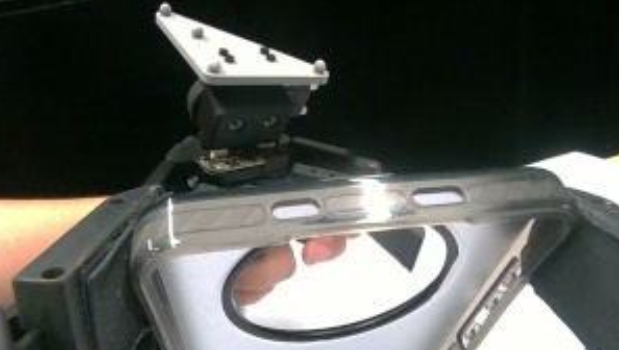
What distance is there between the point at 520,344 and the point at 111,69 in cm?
86.5

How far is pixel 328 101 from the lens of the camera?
1159 millimetres

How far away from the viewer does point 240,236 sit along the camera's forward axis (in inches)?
2.76

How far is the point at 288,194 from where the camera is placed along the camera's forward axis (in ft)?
0.24

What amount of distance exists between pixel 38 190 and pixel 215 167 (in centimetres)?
85.0

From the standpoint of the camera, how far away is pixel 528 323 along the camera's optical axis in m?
0.29

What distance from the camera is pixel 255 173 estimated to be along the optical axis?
23.4 centimetres

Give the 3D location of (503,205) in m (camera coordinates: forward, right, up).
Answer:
(0.076, 0.033, -0.005)

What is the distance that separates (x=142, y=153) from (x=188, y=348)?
2.992 feet

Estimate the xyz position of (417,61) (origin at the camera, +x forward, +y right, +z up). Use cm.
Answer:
(123.9, 29.4, 30.6)

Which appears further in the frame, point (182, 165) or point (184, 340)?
point (182, 165)

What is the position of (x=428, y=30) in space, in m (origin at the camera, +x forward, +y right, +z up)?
(1.229, 0.318, 0.387)

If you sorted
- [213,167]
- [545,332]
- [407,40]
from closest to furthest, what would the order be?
[213,167], [545,332], [407,40]

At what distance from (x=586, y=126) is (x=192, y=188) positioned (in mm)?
1538

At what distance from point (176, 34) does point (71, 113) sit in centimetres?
78.5

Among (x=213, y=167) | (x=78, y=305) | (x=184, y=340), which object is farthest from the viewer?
(x=213, y=167)

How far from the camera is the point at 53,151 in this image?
900mm

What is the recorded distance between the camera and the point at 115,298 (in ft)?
0.25

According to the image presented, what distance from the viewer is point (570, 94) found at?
1.40 m

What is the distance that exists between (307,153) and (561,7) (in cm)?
138.1

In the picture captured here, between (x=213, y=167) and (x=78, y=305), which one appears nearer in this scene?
(x=78, y=305)

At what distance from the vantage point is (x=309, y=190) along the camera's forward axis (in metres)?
0.07
